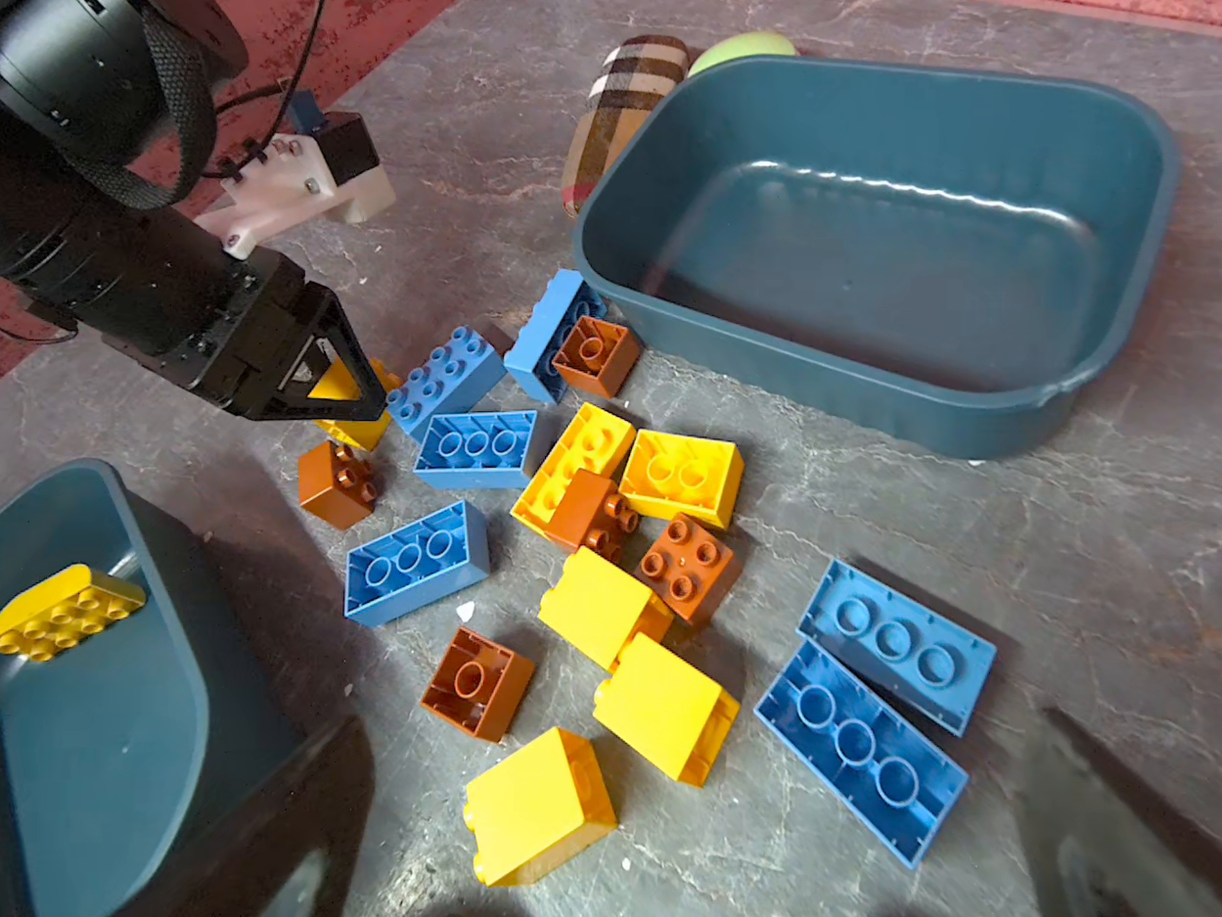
To fit around the blue brick at (849, 736), the fingers should spread 1.3in.
The real-world width of the blue lego at (882, 634) is close to 1.3in.
The nearer to the camera, of the plaid case and the blue lego at (882, 634), is the blue lego.
